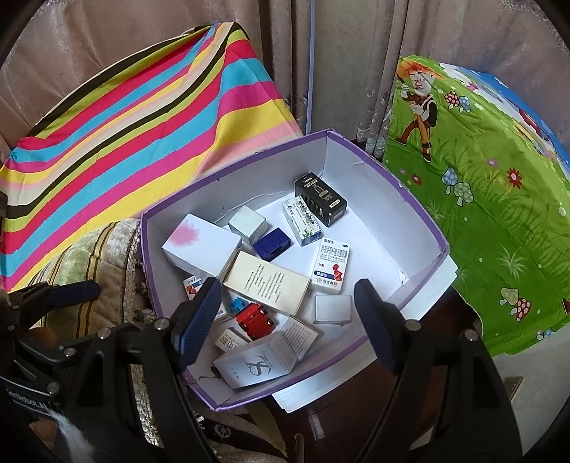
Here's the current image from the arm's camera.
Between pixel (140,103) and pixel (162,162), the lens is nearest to pixel (162,162).
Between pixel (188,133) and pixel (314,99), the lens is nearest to pixel (188,133).
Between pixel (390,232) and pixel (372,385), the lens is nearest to pixel (390,232).
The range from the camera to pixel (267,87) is 30.2 cm.
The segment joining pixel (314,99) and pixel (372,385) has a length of 111.6 cm.
